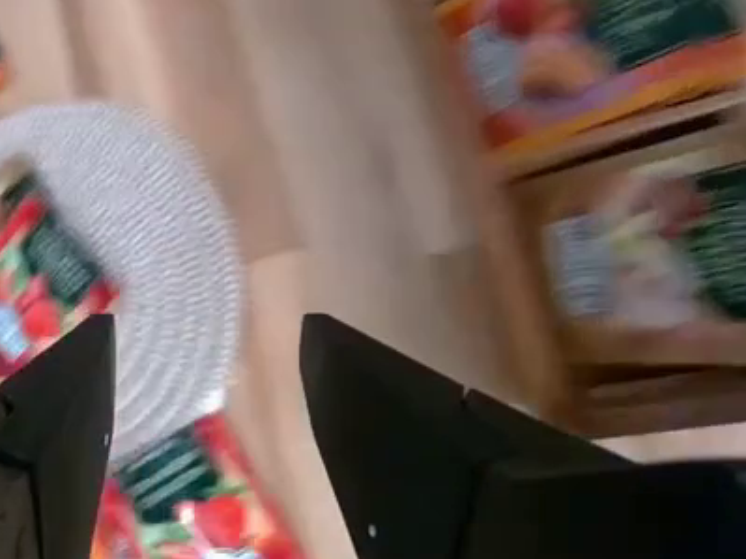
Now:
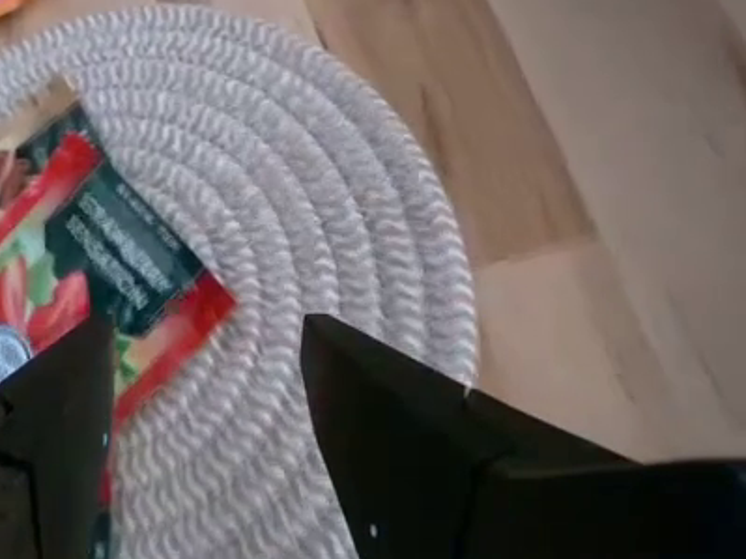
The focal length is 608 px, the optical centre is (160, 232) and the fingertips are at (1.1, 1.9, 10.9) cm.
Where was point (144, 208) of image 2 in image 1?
[74, 234]
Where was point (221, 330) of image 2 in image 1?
[114, 302]
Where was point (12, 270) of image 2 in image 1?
[4, 272]
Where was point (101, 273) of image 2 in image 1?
[53, 272]
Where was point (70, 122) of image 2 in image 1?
[26, 183]
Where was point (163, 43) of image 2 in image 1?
[78, 128]
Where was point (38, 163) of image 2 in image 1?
[13, 206]
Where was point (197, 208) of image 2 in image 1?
[101, 233]
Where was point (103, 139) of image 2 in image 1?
[46, 192]
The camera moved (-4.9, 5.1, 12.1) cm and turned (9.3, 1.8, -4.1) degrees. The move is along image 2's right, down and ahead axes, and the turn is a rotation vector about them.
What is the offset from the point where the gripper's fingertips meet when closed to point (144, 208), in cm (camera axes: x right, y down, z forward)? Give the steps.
In image 1: (74, 234)
Lens distortion: small
Corrected for the turn = (74, 234) rotated by (-9.3, -1.8, 4.1) degrees = (50, 327)
Disparity in y = 327 - 208 = 119 px
Pixels from centre = 327 - 232 = 95 px
Depth = (focal length · move down - pixels from centre · move ahead) / disparity = (608 · 5.1 - 95 · 12.1) / 119 = (3100.8 - 1149.5) / 119 = 1951.3 / 119 = 16.4 cm
Right of the camera = (x - centre x) · depth / focal length = (144 - 160) · 16.4 / 608 = -0.4 cm
Down from the camera = (y - centre y) · depth / focal length = (208 - 232) · 16.4 / 608 = -0.6 cm
From the fingertips = (right, down, depth) - fingertips = (-0.4, -0.6, 16.4) - (1.1, 1.9, 10.9) = (-1.5, -2.5, 5.5) cm
Between the fingers? no
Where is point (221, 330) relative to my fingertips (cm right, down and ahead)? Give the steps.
In image 1: (114, 302)
Lens distortion: small
Corrected for the turn = (114, 302) rotated by (-9.3, -1.8, 4.1) degrees = (84, 401)
Disparity in x = 84 - 221 = -137 px
Pixels from centre = 84 - 160 = -76 px
Depth = (focal length · move right - pixels from centre · move ahead) / disparity = (608 · (-4.9) - (-76) · 12.1) / (-137) = (-2979.2 - (-919.6)) / (-137) = -2059.6 / (-137) = 15.0 cm
Right of the camera = (x - centre x) · depth / focal length = (221 - 160) · 15.0 / 608 = 1.5 cm
Down from the camera = (y - centre y) · depth / focal length = (330 - 232) · 15.0 / 608 = 2.4 cm
From the fingertips = (right, down, depth) - fingertips = (1.5, 2.4, 15.0) - (1.1, 1.9, 10.9) = (0.4, 0.5, 4.1) cm
Between the fingers? no
